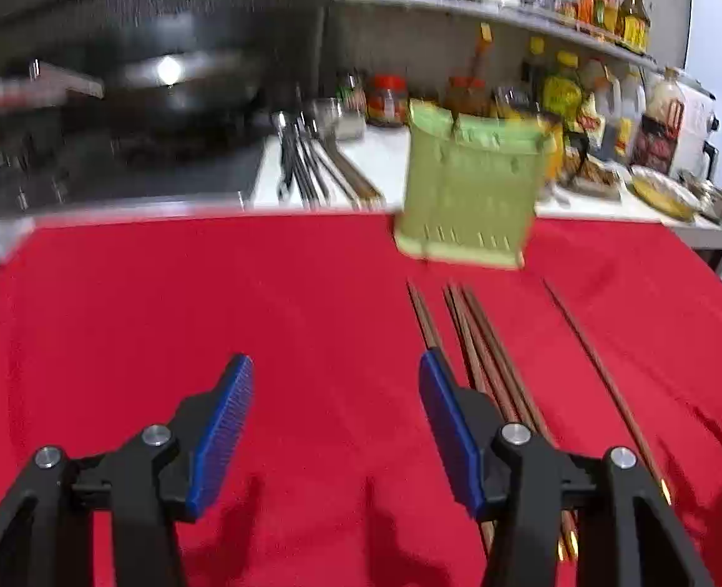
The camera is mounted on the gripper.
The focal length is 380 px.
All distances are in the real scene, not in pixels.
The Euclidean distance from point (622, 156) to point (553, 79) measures 27.6 centimeters.
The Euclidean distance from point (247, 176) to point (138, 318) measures 28.6 centimeters.
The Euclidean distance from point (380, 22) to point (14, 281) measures 79.1 centimeters.
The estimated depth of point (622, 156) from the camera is 78.1 centimeters.
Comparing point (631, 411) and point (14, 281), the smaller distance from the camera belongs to point (631, 411).
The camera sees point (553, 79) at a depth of 72.0 centimeters.
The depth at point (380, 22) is 65.8 centimeters.
